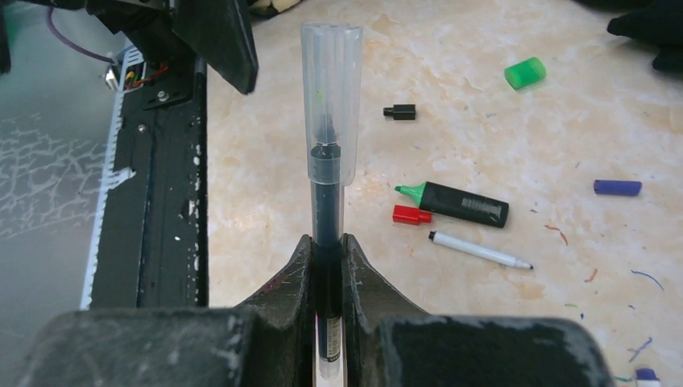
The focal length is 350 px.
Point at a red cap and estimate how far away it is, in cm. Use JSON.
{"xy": [408, 215], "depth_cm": 31.2}
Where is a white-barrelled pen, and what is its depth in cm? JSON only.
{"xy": [440, 238], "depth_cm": 29.9}
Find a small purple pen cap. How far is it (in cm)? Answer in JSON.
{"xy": [606, 187], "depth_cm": 29.2}
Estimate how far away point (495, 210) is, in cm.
29.6
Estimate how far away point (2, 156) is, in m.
0.473
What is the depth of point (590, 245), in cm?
28.0
